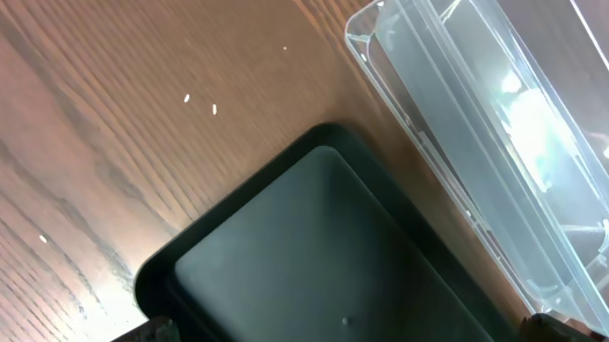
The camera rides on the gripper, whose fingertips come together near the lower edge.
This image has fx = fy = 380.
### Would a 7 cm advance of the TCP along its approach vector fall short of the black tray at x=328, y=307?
Yep

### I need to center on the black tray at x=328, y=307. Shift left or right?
Left

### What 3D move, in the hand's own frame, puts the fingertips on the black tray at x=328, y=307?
1.5 cm to the left, 13.7 cm down and 16.3 cm forward

